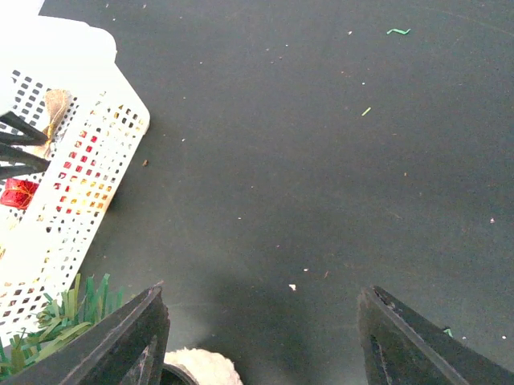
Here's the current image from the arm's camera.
Operator: Would the red foil gift survive a crop that discards everything to the right of the gripper?
Robot: Yes
Operator: Which way should the camera turn, right or left, for the red foil gift to leave the frame before whatever is at the centre of the current view does?
Robot: Right
